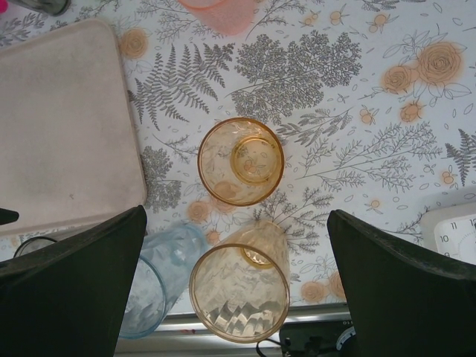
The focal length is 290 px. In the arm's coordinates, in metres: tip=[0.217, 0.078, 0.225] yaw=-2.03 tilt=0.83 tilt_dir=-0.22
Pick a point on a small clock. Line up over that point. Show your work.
Small clock: at (454, 231)
Where the gripper would land: (272, 189)
Gap right in the picture ≈ 0.175 m
Gap up in the picture ≈ -0.044 m
Picture right, in the arm's axes = (cos(yaw), sin(yaw)) = (cos(-2.03), sin(-2.03)) = (-0.443, -0.896)
Picture up, in the arm's axes = (-sin(yaw), cos(yaw)) = (0.896, -0.443)
Move = gap right × picture right + gap up × picture up = 0.175 × (-0.443, -0.896) + (-0.044) × (0.896, -0.443) = (-0.117, -0.137) m
New position = tip + move = (0.217, 0.078) + (-0.117, -0.137) = (0.100, -0.059) m
Distance to move = √((-0.117)² + (-0.137)²) = 0.180 m
Lined up before moving (within 0.02 m)? 0.180 ≥ 0.02, so no
